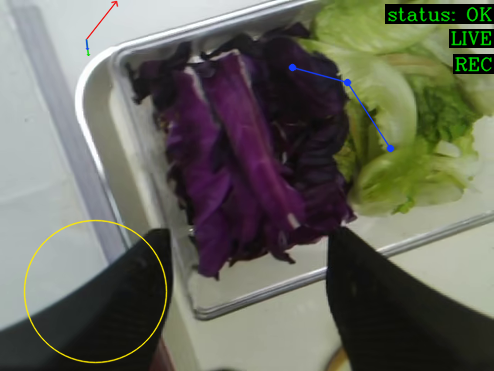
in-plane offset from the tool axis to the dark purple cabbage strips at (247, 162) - 0.0 cm to the left; 0.4 cm up
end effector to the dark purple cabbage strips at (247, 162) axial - 7.3 cm
